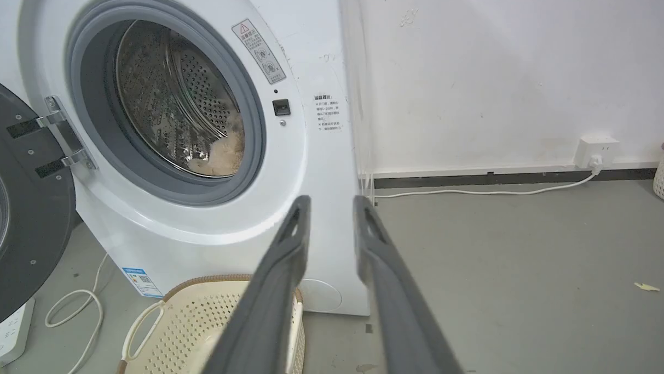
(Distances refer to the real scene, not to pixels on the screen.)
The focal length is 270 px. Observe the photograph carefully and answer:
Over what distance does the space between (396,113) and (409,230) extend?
37.0 cm

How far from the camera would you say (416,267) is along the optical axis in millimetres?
701

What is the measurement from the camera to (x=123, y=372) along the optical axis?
41.0 cm

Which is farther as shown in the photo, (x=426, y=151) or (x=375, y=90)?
(x=426, y=151)

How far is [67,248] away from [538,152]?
1718 millimetres

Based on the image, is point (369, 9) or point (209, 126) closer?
point (209, 126)

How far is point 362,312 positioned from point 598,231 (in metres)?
0.681

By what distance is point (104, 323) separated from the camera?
67.3 cm

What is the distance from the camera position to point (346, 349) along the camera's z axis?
0.549 meters

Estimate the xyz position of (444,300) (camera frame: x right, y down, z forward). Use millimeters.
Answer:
(256, 259, 617)

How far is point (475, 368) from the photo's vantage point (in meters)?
0.491

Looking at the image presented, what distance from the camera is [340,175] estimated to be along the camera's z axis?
0.394 meters

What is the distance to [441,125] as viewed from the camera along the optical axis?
860 millimetres

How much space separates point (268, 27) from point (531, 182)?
0.964m

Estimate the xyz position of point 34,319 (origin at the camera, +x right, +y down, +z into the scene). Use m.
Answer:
(-0.862, 0.386, 0.705)

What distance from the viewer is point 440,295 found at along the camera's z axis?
2.057 ft

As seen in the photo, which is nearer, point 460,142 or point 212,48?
point 212,48

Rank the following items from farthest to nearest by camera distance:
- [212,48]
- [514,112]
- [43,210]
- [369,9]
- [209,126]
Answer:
[514,112]
[369,9]
[209,126]
[43,210]
[212,48]

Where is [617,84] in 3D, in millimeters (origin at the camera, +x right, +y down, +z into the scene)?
(806, -289, 738)

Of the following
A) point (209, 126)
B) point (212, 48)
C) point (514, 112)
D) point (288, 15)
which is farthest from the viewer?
point (514, 112)

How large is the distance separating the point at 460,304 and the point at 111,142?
78.4 cm

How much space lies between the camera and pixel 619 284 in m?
0.581

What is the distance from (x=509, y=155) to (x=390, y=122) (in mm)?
401
